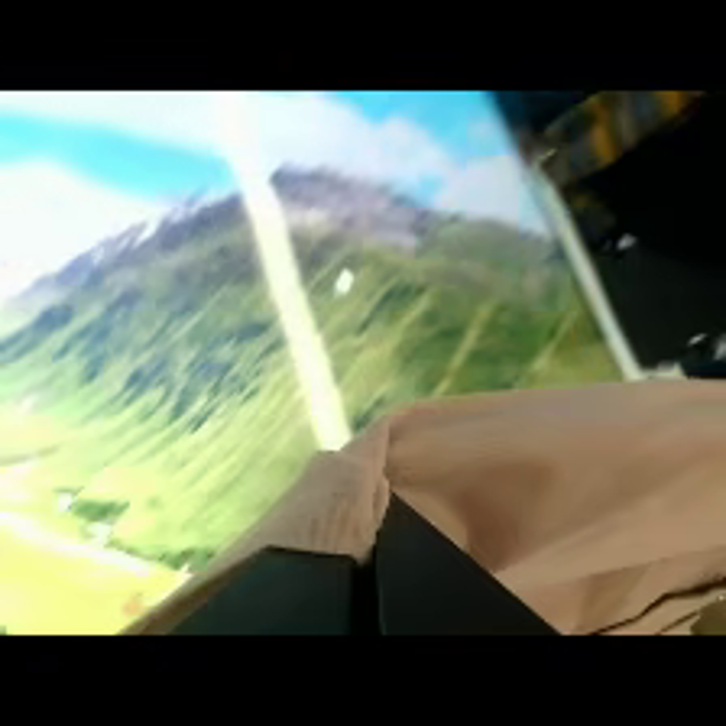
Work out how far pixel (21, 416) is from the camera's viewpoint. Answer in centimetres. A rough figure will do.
51
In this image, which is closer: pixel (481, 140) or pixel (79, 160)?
pixel (79, 160)
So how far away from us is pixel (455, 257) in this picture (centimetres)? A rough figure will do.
90
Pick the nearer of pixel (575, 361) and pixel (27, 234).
pixel (27, 234)
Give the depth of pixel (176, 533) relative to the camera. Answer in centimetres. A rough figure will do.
54
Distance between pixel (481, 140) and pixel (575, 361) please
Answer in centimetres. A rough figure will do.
33
